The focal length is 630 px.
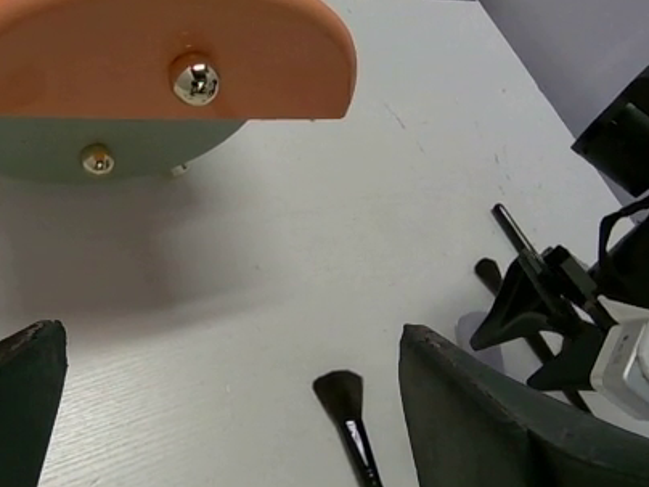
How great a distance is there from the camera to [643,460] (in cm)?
7.3

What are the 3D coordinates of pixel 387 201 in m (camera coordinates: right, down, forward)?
(0.059, -0.039, 0.615)

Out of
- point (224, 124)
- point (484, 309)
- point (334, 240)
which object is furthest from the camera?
point (484, 309)

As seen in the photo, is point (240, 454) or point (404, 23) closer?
point (240, 454)

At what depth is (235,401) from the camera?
17.17 inches

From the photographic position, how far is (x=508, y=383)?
0.11 metres

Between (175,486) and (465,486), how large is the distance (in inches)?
12.85

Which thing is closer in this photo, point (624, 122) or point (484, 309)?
point (624, 122)

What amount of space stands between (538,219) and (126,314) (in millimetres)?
473

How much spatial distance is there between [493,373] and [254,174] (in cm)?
45.5

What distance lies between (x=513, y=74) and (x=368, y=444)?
57.3 centimetres

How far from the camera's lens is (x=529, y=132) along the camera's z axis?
0.80 metres

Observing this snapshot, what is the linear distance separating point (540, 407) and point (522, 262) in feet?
1.25

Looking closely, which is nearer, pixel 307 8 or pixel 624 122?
pixel 307 8

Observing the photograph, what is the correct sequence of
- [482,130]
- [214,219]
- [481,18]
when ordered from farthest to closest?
[481,18] > [482,130] > [214,219]

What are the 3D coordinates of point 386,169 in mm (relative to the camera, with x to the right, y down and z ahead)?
(59, -72, 638)

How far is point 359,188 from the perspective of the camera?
0.60 m

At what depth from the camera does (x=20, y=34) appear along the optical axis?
23.2cm

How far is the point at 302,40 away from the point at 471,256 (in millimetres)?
384

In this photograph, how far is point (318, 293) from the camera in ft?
1.70

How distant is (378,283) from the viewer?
55.5cm

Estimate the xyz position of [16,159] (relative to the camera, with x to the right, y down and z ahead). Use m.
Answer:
(-0.198, -0.054, 0.389)

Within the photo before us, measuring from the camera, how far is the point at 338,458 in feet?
1.48
